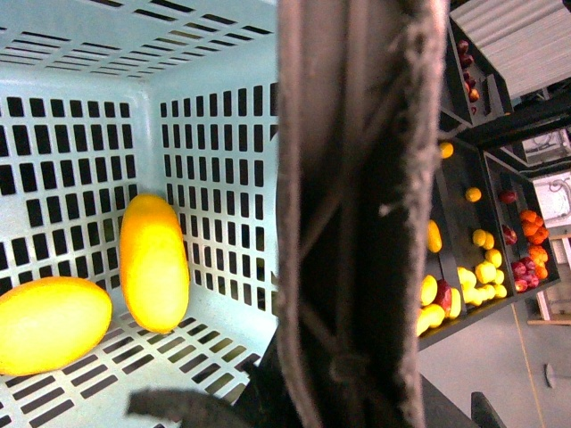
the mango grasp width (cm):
5.2
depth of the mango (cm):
27.5
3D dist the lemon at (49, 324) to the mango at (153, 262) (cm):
7.7
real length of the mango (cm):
11.3
